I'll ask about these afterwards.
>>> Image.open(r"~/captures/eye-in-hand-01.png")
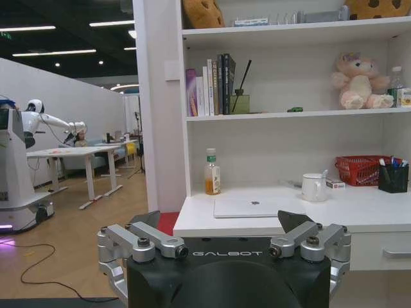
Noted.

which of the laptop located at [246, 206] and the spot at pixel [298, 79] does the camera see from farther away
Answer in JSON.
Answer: {"estimate": "spot at pixel [298, 79]"}
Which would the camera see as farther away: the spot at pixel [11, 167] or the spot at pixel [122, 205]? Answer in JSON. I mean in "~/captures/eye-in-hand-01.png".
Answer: {"estimate": "spot at pixel [122, 205]"}
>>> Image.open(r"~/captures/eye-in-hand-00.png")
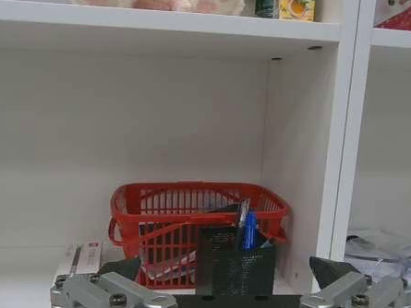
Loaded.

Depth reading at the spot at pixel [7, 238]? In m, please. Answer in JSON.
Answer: {"estimate_m": 0.6}
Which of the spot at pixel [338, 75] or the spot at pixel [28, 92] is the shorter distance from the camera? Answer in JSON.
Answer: {"estimate": "spot at pixel [338, 75]"}
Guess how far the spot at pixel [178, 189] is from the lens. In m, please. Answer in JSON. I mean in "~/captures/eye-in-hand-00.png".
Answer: {"estimate_m": 0.6}
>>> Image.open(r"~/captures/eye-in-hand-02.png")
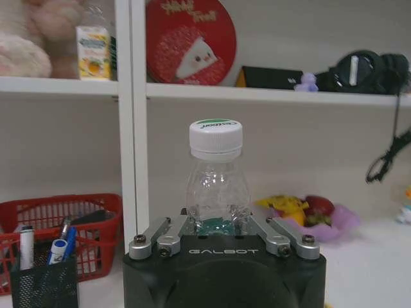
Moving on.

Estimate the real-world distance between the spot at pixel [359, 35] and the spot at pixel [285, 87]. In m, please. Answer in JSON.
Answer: {"estimate_m": 0.4}
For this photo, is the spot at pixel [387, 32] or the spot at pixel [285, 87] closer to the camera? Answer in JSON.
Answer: {"estimate": "spot at pixel [285, 87]"}
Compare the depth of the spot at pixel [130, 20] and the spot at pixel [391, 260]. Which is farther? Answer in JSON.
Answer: {"estimate": "spot at pixel [391, 260]"}
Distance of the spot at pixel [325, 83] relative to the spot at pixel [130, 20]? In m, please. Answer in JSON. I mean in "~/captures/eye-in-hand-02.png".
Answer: {"estimate_m": 0.5}
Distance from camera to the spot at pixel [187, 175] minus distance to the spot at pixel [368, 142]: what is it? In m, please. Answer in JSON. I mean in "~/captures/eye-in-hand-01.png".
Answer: {"estimate_m": -0.2}
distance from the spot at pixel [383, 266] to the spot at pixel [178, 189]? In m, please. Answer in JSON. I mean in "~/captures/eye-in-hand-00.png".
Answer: {"estimate_m": 0.3}
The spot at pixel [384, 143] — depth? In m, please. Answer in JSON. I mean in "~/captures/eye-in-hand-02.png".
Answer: {"estimate_m": 0.8}
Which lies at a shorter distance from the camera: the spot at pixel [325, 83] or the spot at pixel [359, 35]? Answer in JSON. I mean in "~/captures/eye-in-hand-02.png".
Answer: {"estimate": "spot at pixel [325, 83]"}
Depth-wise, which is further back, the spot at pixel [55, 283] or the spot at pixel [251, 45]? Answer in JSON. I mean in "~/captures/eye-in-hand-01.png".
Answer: {"estimate": "spot at pixel [55, 283]"}
